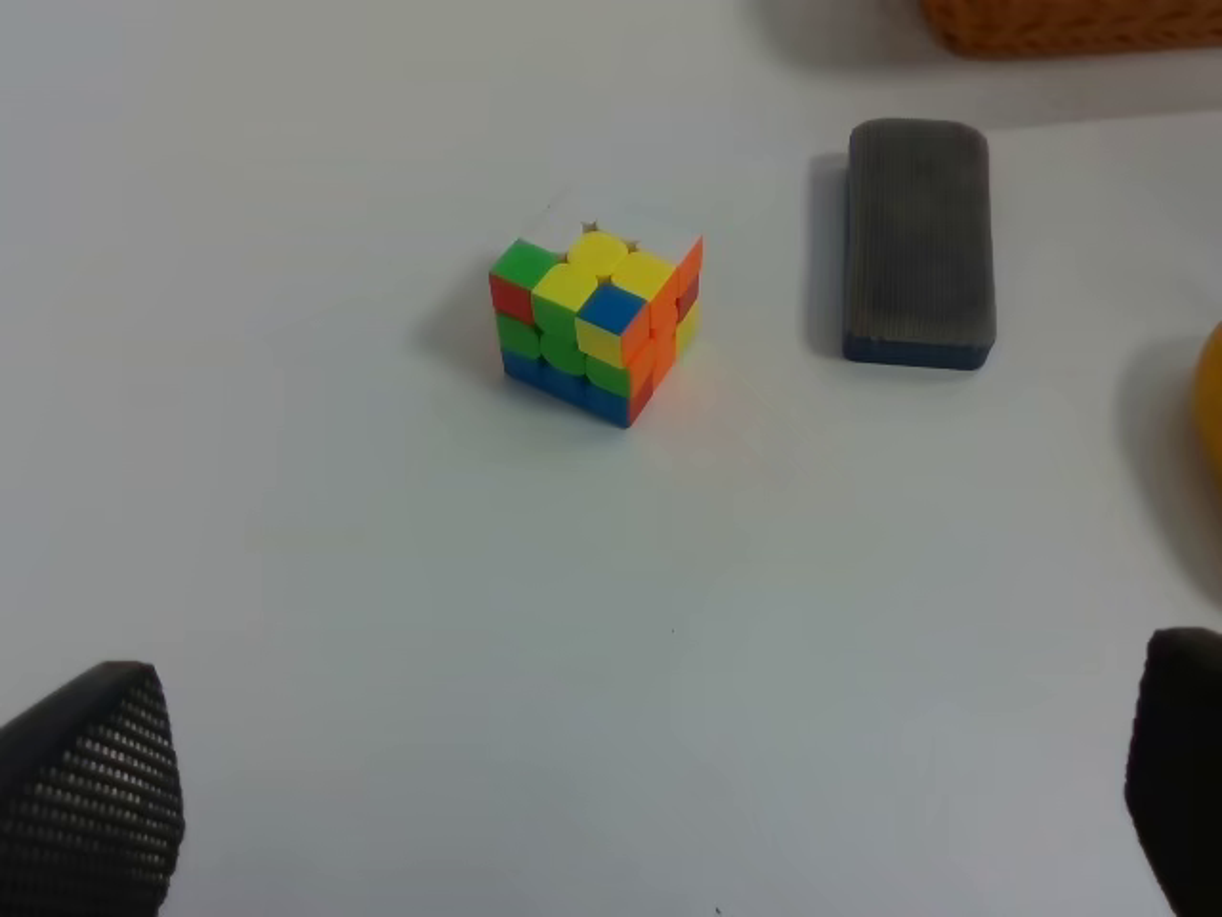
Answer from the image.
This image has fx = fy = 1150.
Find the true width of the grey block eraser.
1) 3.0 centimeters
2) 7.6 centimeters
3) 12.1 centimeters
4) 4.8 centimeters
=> 4
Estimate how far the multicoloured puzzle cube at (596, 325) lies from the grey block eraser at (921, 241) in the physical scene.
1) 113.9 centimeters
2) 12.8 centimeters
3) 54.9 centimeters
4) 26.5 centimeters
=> 2
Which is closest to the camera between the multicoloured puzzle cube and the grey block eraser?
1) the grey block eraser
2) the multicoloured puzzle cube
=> 2
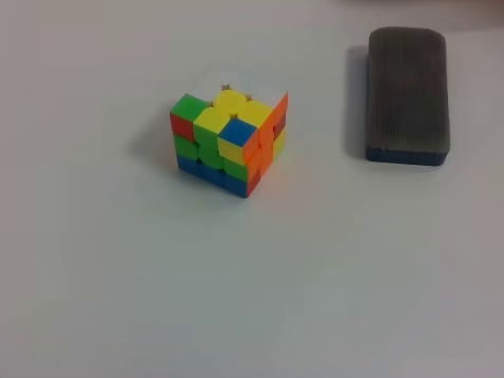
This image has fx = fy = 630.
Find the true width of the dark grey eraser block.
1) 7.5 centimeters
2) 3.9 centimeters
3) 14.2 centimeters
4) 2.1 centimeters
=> 2
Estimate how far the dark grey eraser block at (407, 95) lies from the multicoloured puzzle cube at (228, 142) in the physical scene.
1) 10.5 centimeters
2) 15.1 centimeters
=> 1
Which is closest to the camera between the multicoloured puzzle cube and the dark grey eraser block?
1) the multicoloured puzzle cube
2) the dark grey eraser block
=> 1
